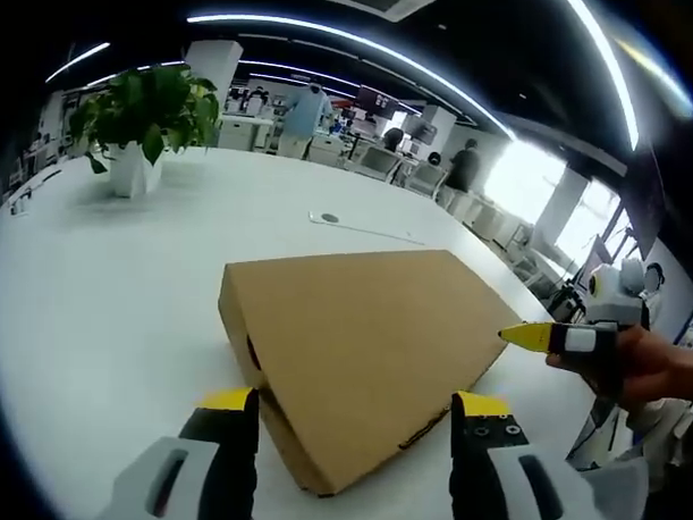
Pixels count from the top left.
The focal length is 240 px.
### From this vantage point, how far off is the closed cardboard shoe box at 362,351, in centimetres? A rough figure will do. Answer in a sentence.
In this image, the depth of the closed cardboard shoe box at 362,351 is roughly 13 centimetres.

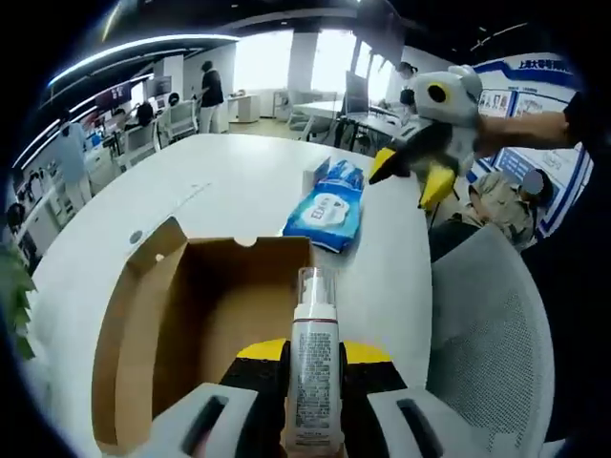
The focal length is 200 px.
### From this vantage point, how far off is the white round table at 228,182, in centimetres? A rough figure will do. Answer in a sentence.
In this image, the depth of the white round table at 228,182 is roughly 48 centimetres.

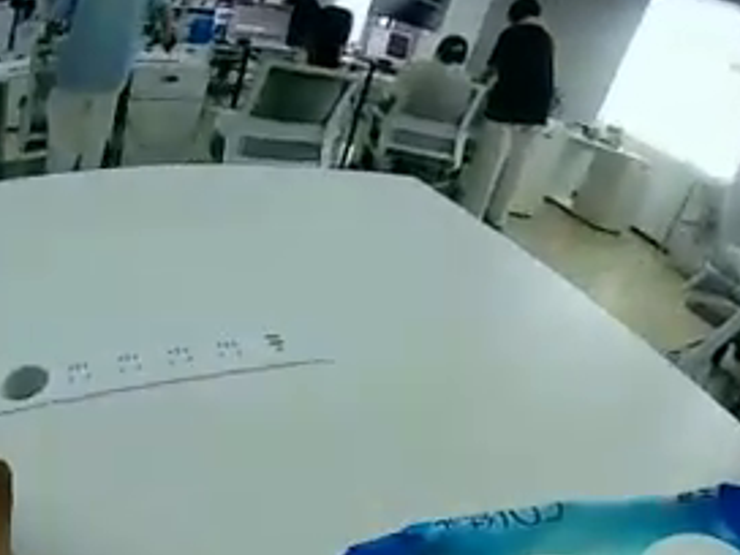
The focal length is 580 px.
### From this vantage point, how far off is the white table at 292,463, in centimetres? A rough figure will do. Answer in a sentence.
In this image, the depth of the white table at 292,463 is roughly 36 centimetres.

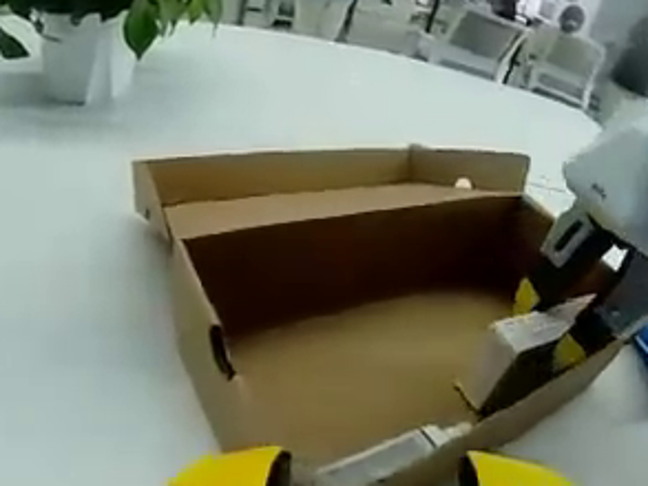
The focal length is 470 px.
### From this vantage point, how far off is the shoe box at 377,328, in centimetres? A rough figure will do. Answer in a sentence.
In this image, the depth of the shoe box at 377,328 is roughly 34 centimetres.

